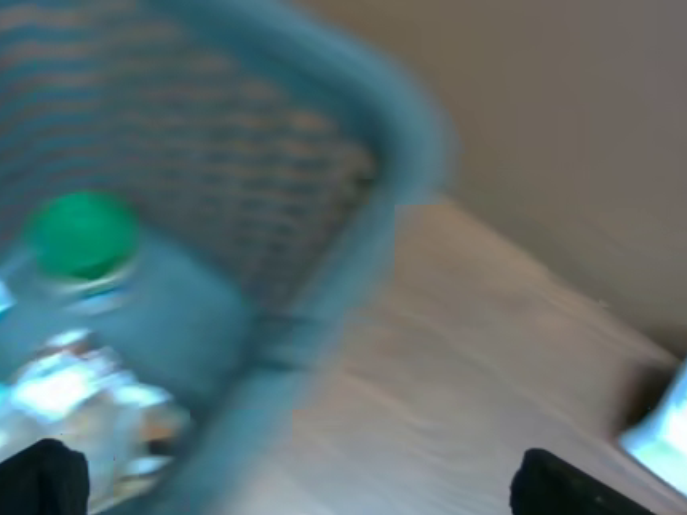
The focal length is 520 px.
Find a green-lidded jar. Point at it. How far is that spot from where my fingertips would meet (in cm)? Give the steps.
Where the fingertips would meet: at (289, 473), depth ≈ 9.5 cm
Green-lidded jar: at (85, 226), depth ≈ 37.6 cm
Forward = object depth − fingertip depth = 37.6 − 9.5 = 28.1 cm
Right of the fingertips ≈ -15.1 cm
Down from the fingertips ≈ -8.0 cm
Distance = √(forward² + right² + down²) = √(28.1² + (-15.1)² + (-8.0)²) = 32.9 cm
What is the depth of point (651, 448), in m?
0.488
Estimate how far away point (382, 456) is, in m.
0.463
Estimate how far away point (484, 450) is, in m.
0.486
